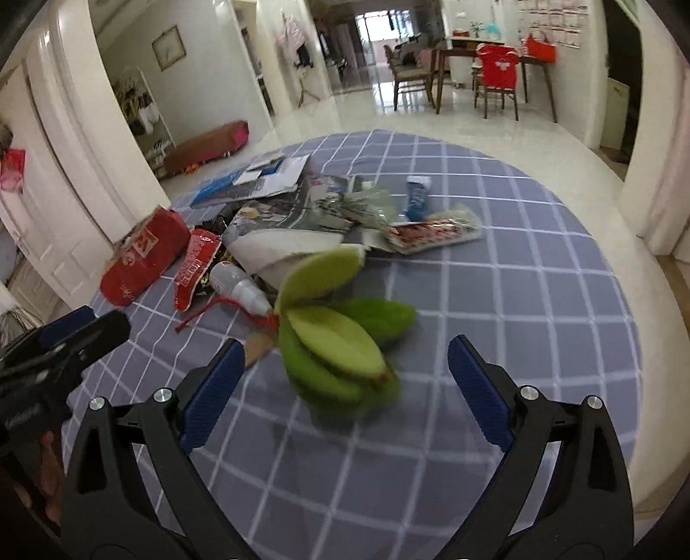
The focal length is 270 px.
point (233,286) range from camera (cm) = 16
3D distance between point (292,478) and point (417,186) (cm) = 22
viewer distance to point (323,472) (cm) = 9
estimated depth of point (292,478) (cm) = 9
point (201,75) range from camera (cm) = 209
